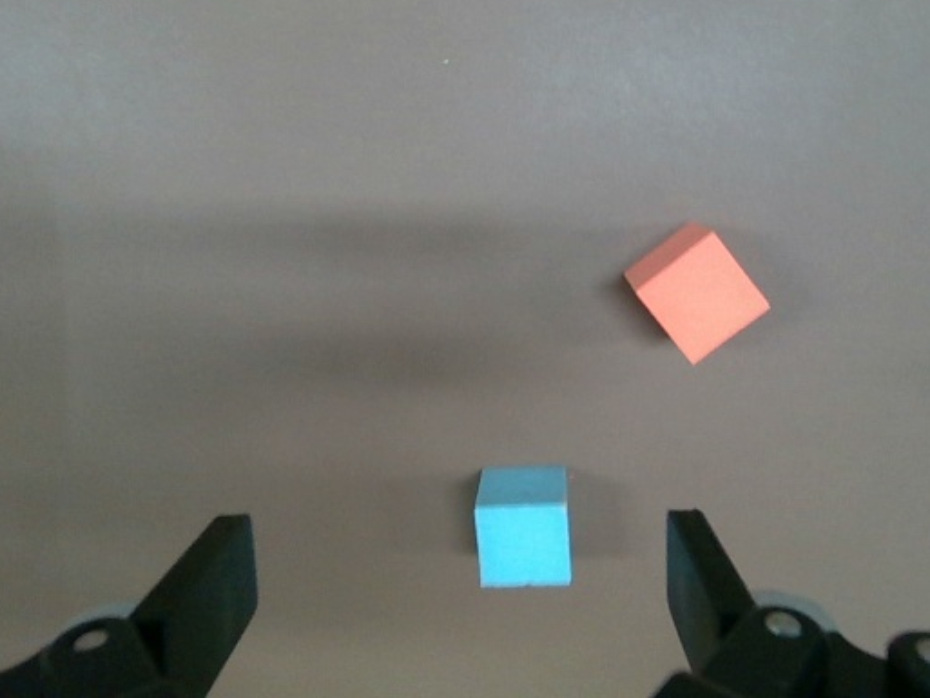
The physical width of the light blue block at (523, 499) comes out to sixty millimetres.
